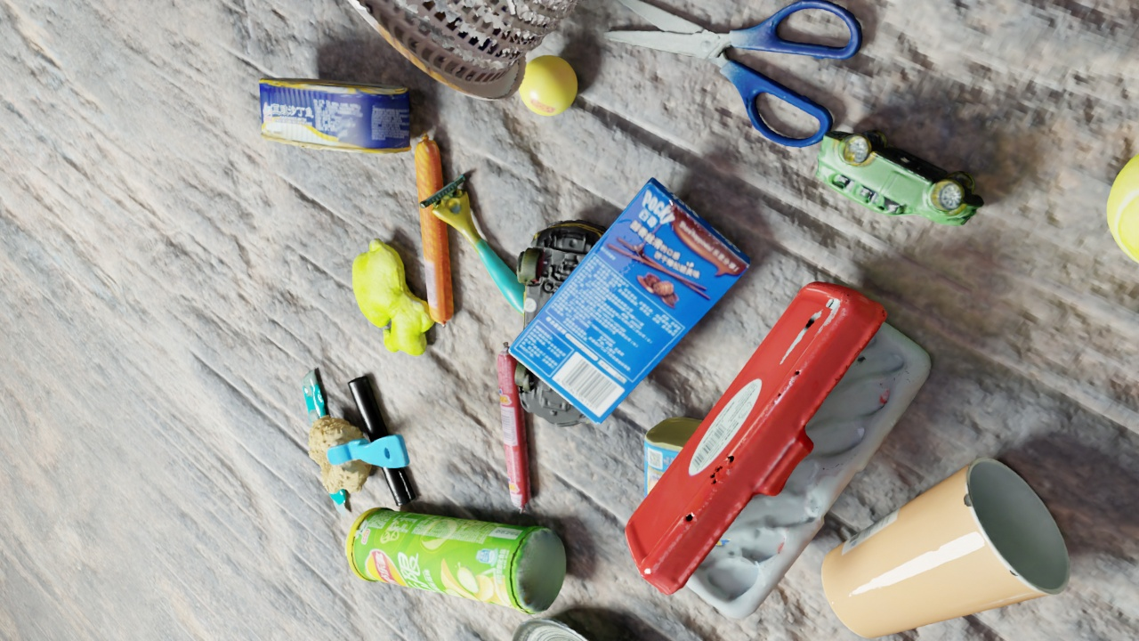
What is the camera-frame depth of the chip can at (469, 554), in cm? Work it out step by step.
Edge pixels: (348, 533), (564, 577)
Actual size parallel to the image plane ≈ 19.9 cm
Size in the image = √((564 - 348)² + (577 - 533)²) = 220 px
Focal length ≈ 820 px
Depth = focal length × actual size / size in the image = 820 × 19.9 / 220 = 74.2 cm
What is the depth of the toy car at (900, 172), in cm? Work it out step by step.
Edge pixels: (820, 144), (972, 216)
Actual size parallel to the image plane ≈ 9.3 cm
Size in the image = √((972 - 820)² + (216 - 144)²) = 168 px
Depth = focal length × actual size / size in the image = 820 × 9.3 / 168 = 45.4 cm
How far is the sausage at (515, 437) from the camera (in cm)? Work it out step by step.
Edge pixels: (504, 344), (522, 511)
Actual size parallel to the image plane ≈ 14.1 cm
Size in the image = √((522 - 504)² + (511 - 344)²) = 168 px
Depth = focal length × actual size / size in the image = 820 × 14.1 / 168 = 68.8 cm
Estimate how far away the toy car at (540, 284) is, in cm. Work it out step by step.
Edge pixels: (567, 220), (545, 421)
Actual size parallel to the image plane ≈ 14.9 cm
Size in the image = √((567 - 545)² + (421 - 220)²) = 202 px
Depth = focal length × actual size / size in the image = 820 × 14.9 / 202 = 60.5 cm
